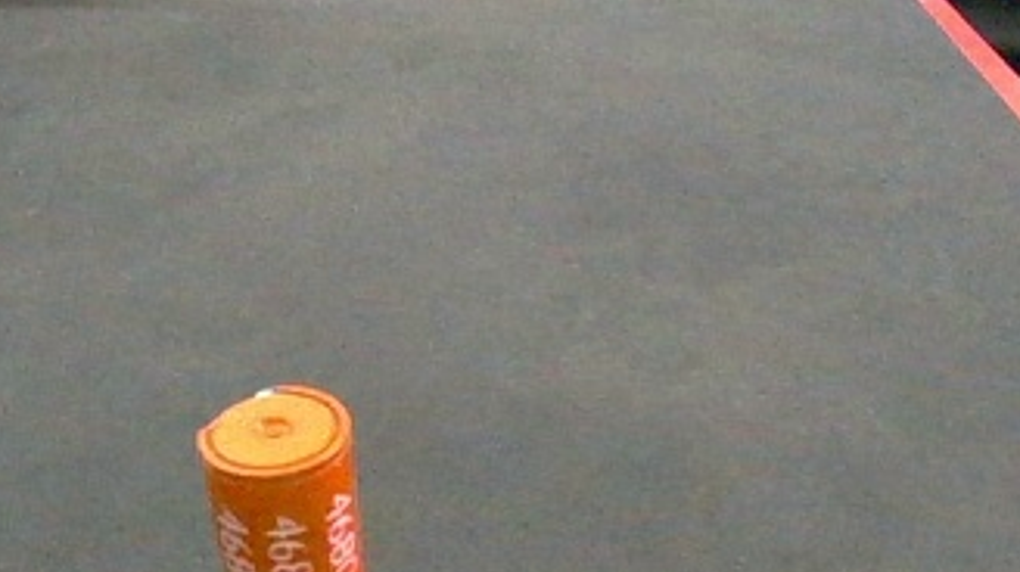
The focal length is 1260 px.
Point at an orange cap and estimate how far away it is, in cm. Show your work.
Location: (284, 526)
Endpoints: (218, 542), (358, 516)
Apparent size = √((358 − 218)² + (542 − 516)²) = 142 px
True size ≈ 4.2 cm
Depth = focal length × true size / apparent size = 1260 × 4.2 / 142 = 37.3 cm
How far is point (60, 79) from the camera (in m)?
0.914
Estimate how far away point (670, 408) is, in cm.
54.4
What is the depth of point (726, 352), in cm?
58.9
